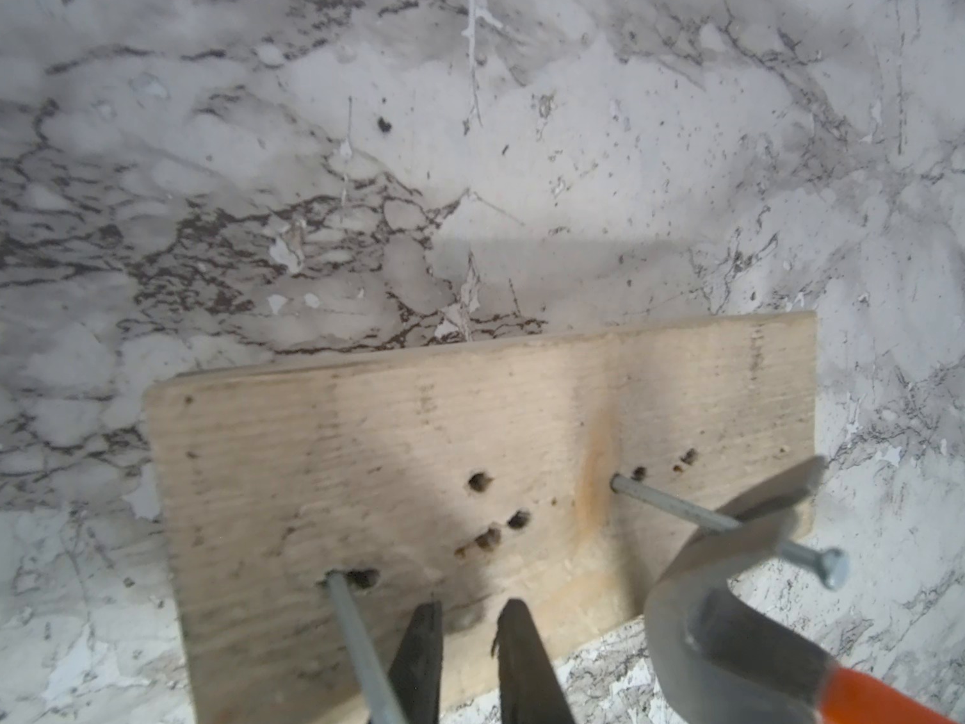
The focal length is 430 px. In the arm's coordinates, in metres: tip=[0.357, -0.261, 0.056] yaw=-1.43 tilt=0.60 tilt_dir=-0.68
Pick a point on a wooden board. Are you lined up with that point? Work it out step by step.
Wooden board: at (320, 462)
Going straight down, the gripper lands at: (457, 613)
Offset right in the picture ≈ -0.028 m
Offset up in the picture ≈ 0.035 m
Picture right, in the arm's axes = (cos(yaw), sin(yaw)) = (cos(-1.43), sin(-1.43)) = (0.140, -0.990)
Picture up, in the arm's axes = (-sin(yaw), cos(yaw)) = (0.990, 0.140)
Move = offset right · picture right + offset up · picture up = -0.028 · (0.140, -0.990) + 0.035 · (0.990, 0.140) = (0.031, 0.033) m
New position = tip + move = (0.357, -0.261) + (0.031, 0.033) = (0.388, -0.228) m
Distance to move = √(0.031² + 0.033²) = 0.045 m
Lined up (within 0.02 m)? 0.045 ≥ 0.02, so no
